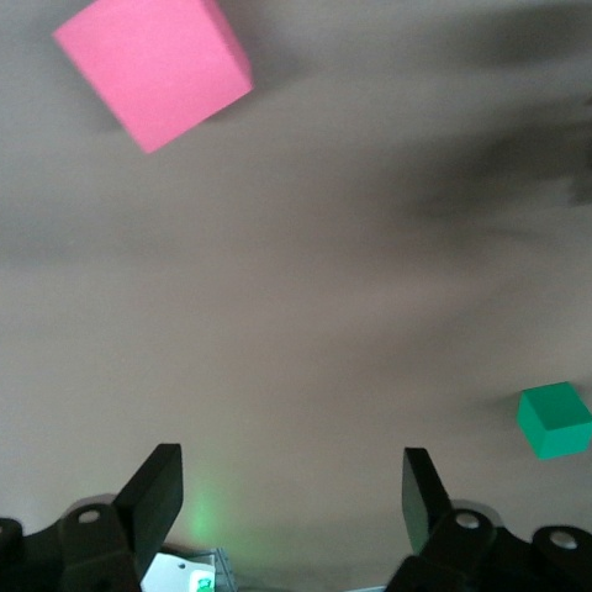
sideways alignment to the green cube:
right 231 millimetres
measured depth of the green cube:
444 millimetres
